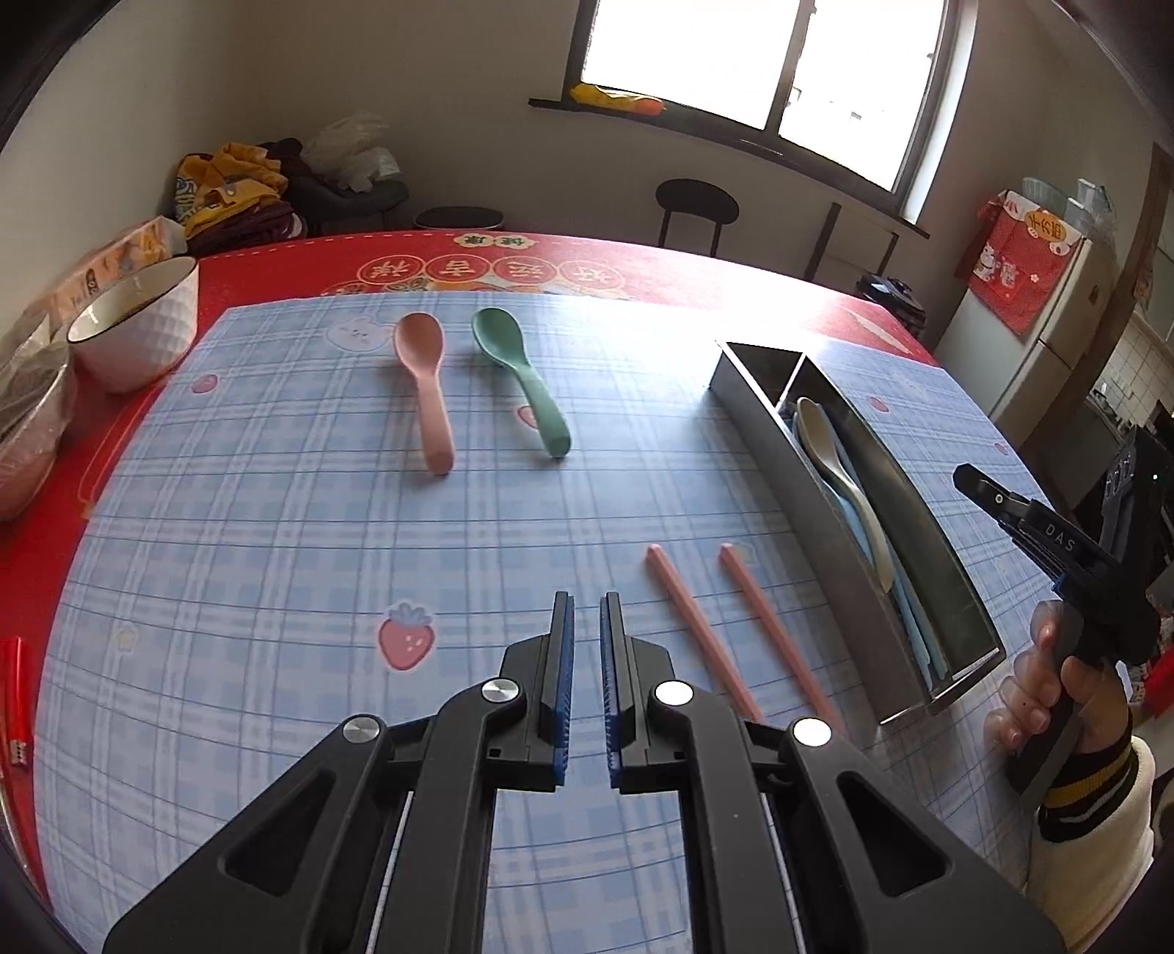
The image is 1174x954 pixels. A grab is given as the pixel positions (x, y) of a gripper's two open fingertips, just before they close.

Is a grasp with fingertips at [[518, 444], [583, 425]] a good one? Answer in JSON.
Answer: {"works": false, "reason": "off_balance"}

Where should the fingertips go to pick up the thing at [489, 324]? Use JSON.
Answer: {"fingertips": [[484, 382], [546, 376]]}

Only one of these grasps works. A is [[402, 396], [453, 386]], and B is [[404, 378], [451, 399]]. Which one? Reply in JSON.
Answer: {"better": "A", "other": "finger_hits_object"}

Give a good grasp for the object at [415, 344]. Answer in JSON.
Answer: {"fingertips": [[395, 393], [457, 384]]}

